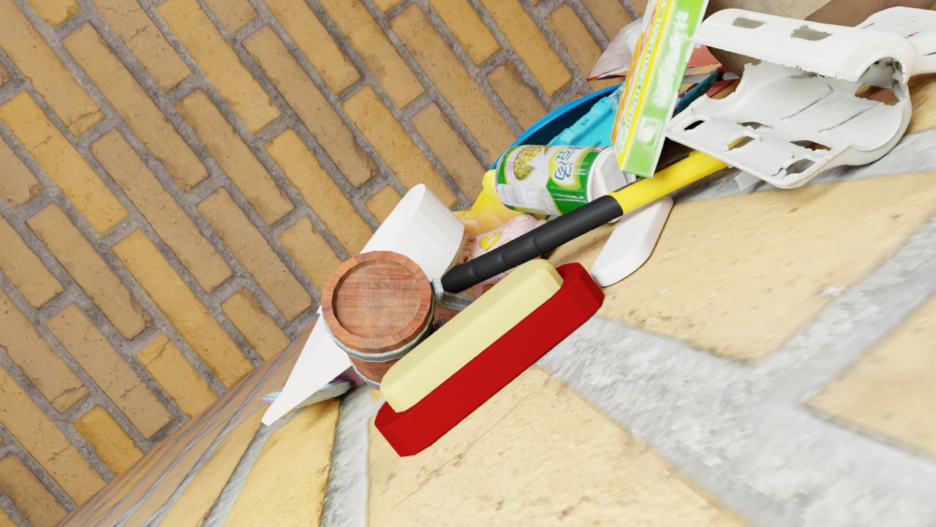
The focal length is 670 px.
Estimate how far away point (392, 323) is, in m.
0.487
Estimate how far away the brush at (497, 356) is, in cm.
44.8
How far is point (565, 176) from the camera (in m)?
0.594
